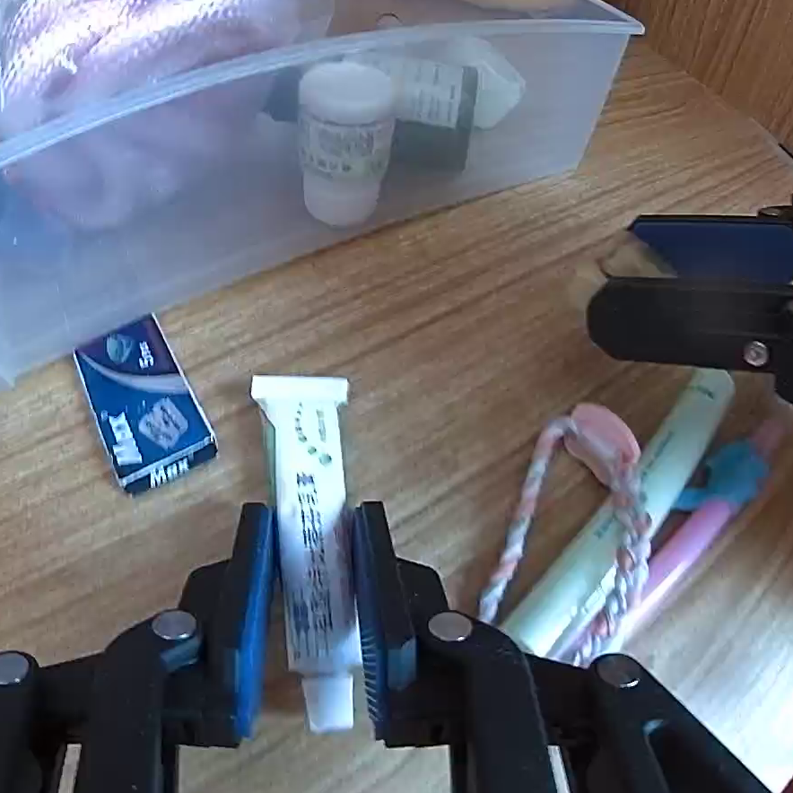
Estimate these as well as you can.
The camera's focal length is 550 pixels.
Should the blue Max staple box at (x=143, y=418) go left or right if it is to be horizontally centred in this photo?
Answer:
right
Pretend the robot grabs the white ointment tube and brings it to the blue Max staple box at (x=143, y=418). Does the gripper carry it left or right in the frame?
Answer:
left
Starting from the white bottle, which way in the image do you go to reach the white ointment tube: up or down?
Answer:
down
Across the image, toward the white bottle, which way does the blue Max staple box at (x=143, y=418) need to go? Left or right?
Answer:
right
Quick one: the blue Max staple box at (x=143, y=418) narrower than 10 mm?
Answer:
no
